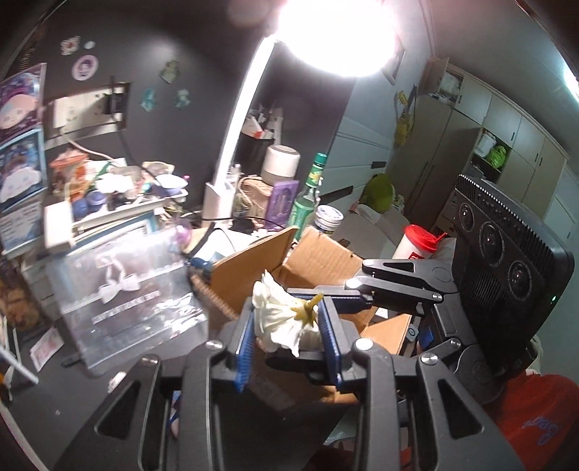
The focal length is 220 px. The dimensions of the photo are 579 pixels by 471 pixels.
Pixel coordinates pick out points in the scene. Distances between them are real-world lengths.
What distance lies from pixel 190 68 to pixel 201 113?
0.12 meters

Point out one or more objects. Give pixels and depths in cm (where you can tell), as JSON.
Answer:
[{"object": "white cloth flower", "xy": [282, 319], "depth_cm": 10.9}, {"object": "cluttered dark worktop", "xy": [54, 391]}, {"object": "glaring lamp", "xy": [239, 113], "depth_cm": 33.5}, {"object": "dark desk", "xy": [54, 428]}, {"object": "cardboard box", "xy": [326, 254], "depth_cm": 31.1}]

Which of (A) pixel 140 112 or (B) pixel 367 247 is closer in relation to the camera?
(A) pixel 140 112

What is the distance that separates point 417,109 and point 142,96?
2.67 meters

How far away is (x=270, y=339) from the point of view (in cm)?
10.3

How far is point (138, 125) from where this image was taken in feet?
1.08

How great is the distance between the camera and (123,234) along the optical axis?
10.54 inches

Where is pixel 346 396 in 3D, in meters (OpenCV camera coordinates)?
(0.051, 0.134, 0.159)

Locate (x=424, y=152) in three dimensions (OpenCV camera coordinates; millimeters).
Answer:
(1575, -1070, 2063)

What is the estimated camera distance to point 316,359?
101mm

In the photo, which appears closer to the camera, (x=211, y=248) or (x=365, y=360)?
(x=365, y=360)

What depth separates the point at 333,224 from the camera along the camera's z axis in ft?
1.86

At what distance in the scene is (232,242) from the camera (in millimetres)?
384

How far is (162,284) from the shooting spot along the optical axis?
0.31 metres

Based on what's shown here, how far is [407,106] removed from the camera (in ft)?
5.26

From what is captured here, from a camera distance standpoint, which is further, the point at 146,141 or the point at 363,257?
the point at 363,257

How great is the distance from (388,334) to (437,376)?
0.585 feet

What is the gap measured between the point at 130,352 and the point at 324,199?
856 millimetres
